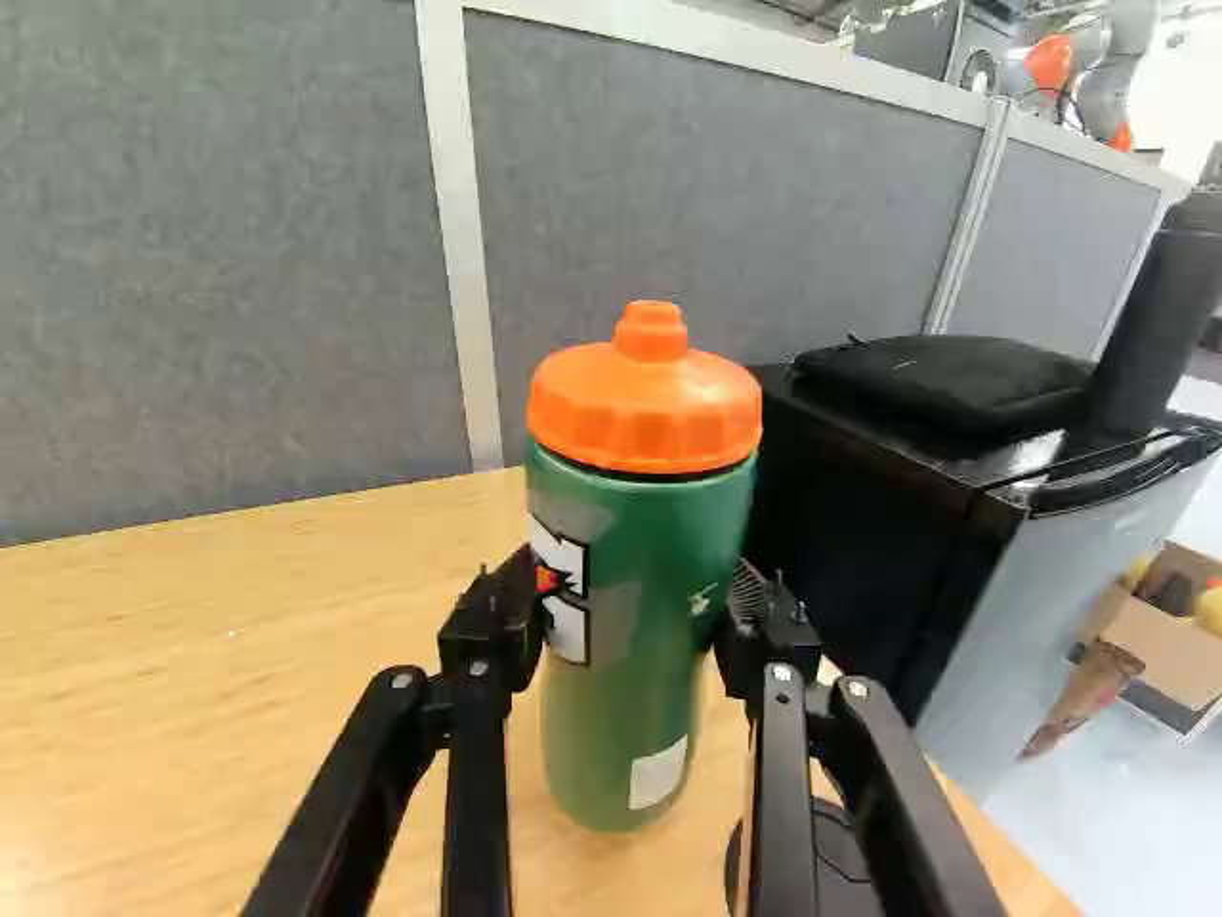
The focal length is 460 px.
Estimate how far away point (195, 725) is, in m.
0.270
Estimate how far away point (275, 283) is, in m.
0.430
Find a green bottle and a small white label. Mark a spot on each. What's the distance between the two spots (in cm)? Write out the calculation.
Green bottle: pixel (621, 717), depth ≈ 15.4 cm
Small white label: pixel (661, 774), depth ≈ 17.9 cm
Gap in the image plane ≈ 3.9 cm
Depth gap = 17.9 − 15.4 = 2.5 cm
Distance = √(gap in the image plane² + depth gap²) = √(3.9² + 2.5²) = 4.6 cm
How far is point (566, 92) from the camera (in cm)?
46.3
